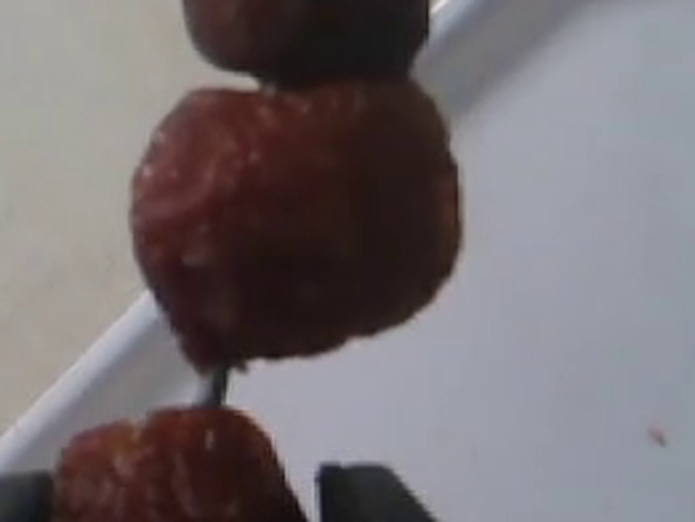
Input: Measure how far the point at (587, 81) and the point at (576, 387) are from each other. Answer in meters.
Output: 0.061m
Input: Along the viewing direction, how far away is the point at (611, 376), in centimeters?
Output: 27.0cm
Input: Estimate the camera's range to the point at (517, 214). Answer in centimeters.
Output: 27.5cm
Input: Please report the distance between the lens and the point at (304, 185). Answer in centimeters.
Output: 10.1cm
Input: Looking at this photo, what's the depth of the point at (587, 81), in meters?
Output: 0.271m
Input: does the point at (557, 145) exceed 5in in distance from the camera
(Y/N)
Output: Y
